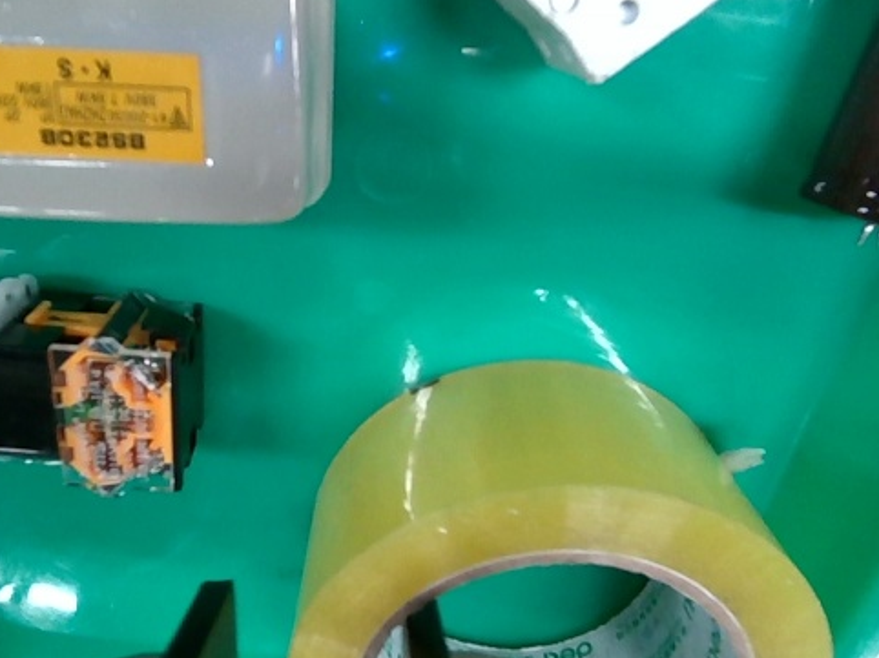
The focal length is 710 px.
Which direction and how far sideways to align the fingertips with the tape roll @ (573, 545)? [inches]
1.9 inches to the right
